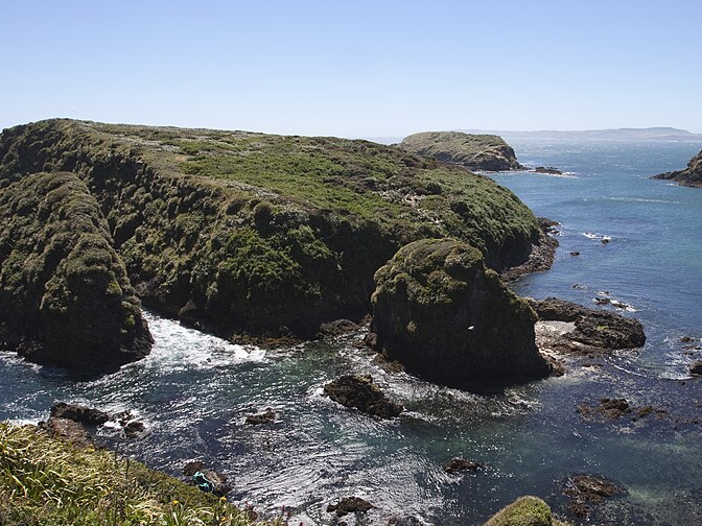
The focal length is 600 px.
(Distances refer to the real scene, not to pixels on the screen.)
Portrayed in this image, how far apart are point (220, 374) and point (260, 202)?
21.7 meters

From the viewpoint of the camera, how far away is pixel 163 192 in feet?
219

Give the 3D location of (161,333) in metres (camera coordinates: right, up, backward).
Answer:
(-14.58, -5.60, -48.81)

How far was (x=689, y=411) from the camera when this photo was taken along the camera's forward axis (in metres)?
32.9

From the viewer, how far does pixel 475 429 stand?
32.4 metres

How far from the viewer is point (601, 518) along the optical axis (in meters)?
24.5

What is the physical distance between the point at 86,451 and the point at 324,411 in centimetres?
1578

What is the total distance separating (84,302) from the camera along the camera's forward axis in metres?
45.0

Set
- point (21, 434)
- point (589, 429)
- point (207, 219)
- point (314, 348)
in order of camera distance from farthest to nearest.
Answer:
point (207, 219)
point (314, 348)
point (589, 429)
point (21, 434)

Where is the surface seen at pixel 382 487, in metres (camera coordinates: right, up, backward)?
(1.51, -10.47, -27.52)

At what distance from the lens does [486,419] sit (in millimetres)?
33502

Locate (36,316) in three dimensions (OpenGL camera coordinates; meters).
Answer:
(-22.57, -4.02, -46.43)

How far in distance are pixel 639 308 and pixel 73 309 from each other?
45.7 meters

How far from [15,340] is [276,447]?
25081mm

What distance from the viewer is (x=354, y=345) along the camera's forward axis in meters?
45.3

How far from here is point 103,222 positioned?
60065 mm

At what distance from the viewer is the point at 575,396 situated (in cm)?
3550

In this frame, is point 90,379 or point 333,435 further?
point 90,379

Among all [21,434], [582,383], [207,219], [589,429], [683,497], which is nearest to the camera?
[21,434]

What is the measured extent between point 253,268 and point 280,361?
1089 cm

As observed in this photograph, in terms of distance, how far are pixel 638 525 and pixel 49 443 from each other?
2245cm

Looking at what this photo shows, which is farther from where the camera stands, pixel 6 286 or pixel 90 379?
pixel 6 286

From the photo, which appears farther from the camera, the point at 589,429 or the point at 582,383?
the point at 582,383
